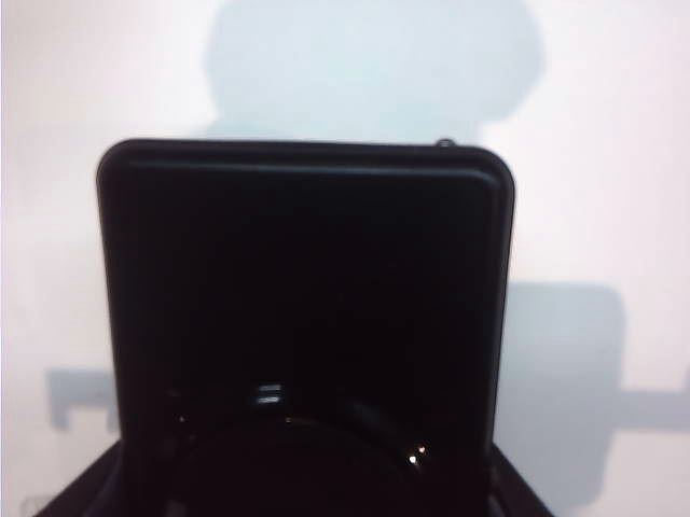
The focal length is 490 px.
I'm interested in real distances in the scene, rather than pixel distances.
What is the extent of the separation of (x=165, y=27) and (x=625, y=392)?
15.7 centimetres

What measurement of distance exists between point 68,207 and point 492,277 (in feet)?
0.386

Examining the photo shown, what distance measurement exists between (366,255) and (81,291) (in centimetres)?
10.2

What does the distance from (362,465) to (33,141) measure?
122mm

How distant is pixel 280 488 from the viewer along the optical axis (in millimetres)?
81

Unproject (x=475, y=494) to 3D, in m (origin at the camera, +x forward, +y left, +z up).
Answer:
(0.086, -0.022, -0.042)

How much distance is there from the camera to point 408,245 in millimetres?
74

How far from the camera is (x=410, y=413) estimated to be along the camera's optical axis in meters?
0.080

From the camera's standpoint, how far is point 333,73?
0.126 m

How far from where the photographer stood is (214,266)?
7.9 centimetres

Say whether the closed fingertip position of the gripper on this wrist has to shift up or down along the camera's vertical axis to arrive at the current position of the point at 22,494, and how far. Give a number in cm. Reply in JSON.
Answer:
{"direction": "down", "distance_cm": 3.7}

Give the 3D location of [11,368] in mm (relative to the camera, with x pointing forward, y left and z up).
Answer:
(145, 100, -33)

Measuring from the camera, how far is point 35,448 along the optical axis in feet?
0.488

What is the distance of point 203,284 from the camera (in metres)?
0.080

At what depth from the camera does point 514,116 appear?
125 mm

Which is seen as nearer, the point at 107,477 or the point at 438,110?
the point at 107,477

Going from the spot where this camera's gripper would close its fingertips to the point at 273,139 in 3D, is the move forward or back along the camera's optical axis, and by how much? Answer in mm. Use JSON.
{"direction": "forward", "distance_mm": 34}

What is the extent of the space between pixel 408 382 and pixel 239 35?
3.85 inches

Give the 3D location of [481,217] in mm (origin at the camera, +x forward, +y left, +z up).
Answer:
(74, -20, 6)

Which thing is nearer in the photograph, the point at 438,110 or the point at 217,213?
the point at 217,213

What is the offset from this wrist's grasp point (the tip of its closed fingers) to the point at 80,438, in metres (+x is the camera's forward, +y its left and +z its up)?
(0.051, 0.072, -0.017)

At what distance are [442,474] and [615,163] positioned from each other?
0.297 feet

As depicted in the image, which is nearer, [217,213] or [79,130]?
[217,213]

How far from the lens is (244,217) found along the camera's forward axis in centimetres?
7.6

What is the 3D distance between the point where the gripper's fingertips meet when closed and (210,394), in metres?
0.023
